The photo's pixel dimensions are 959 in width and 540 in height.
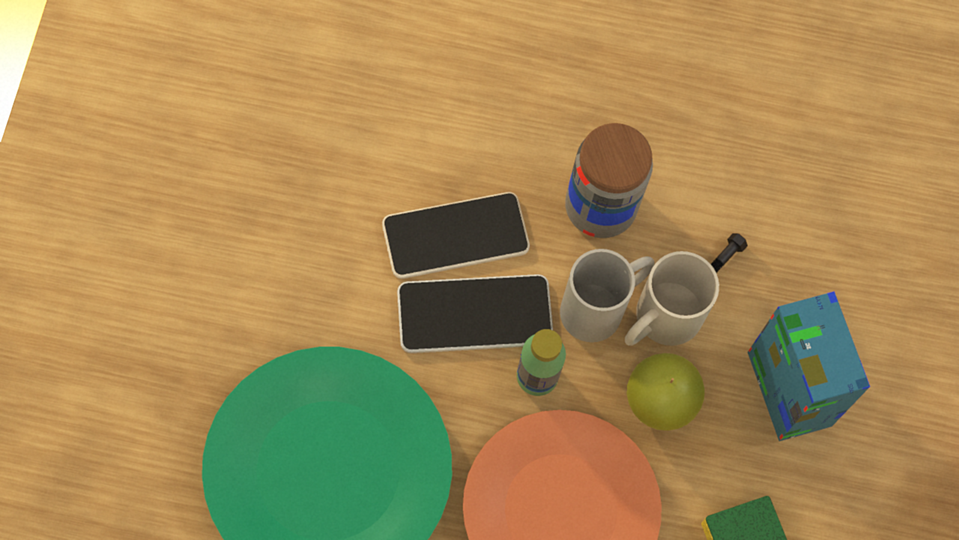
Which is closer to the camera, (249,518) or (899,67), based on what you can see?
(249,518)

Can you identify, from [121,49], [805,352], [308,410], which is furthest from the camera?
[121,49]

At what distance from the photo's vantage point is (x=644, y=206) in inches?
74.98

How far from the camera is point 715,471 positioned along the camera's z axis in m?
1.809

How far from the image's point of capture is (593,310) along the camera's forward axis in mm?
1753

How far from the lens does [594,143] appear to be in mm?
1774

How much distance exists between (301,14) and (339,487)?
0.543 m

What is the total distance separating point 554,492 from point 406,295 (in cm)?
26.0

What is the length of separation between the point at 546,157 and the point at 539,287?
0.155 m

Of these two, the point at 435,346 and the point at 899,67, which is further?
the point at 899,67

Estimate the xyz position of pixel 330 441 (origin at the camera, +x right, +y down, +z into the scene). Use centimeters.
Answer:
(-15.3, 17.6, 179.6)

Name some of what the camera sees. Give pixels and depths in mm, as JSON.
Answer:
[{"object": "plate", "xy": [327, 452], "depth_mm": 1791}, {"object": "mug", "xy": [677, 294], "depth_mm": 1868}]

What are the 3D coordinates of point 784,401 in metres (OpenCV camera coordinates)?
(0.309, 0.133, 1.769)

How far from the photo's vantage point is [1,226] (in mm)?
1860

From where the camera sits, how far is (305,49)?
194.7 cm

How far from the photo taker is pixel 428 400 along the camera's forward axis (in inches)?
70.72

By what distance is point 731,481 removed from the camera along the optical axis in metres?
1.807

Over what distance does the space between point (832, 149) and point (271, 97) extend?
0.623 m
